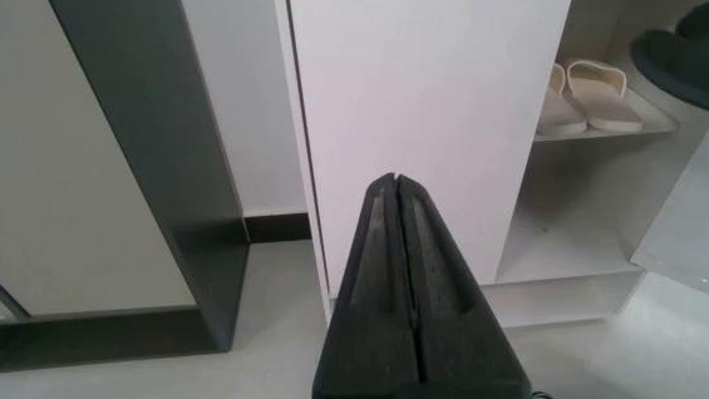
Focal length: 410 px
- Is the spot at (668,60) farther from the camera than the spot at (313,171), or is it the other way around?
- The spot at (313,171)
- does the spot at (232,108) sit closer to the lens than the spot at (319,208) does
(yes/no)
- No
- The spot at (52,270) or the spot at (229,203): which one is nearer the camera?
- The spot at (52,270)
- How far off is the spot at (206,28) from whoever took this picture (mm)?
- 631 mm
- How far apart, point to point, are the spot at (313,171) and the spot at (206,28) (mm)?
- 336 mm
